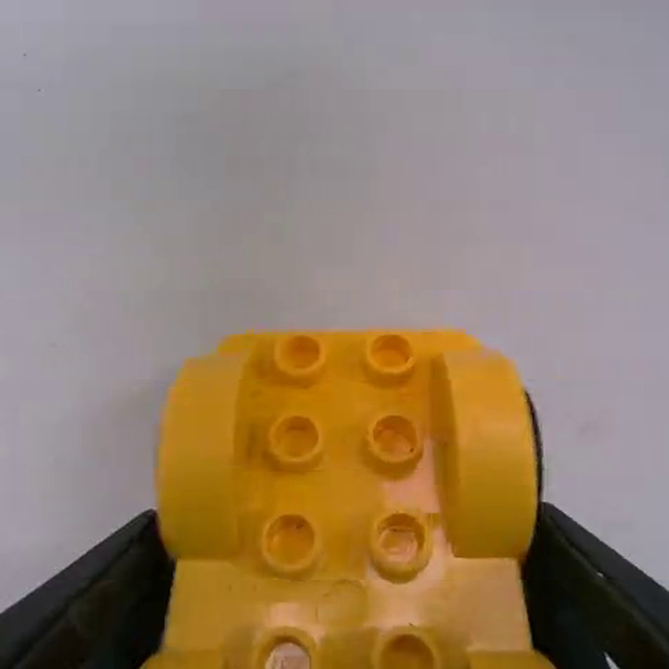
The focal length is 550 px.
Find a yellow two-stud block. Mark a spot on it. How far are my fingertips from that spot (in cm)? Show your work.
Where the fingertips would meet: pixel (346, 537), depth ≈ 9.5 cm
Yellow two-stud block: pixel (346, 474), depth ≈ 8.5 cm
Ahead = object depth − fingertip depth = 8.5 − 9.5 = -1.0 cm
Right of the fingertips ≈ 0.0 cm
Down from the fingertips ≈ -1.3 cm
Straight-line distance = √(ahead² + right² + down²) = √((-1.0)² + 0.0² + (-1.3)²) = 1.6 cm
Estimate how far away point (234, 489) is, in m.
0.078
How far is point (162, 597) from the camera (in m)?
0.091
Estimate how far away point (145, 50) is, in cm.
20.2
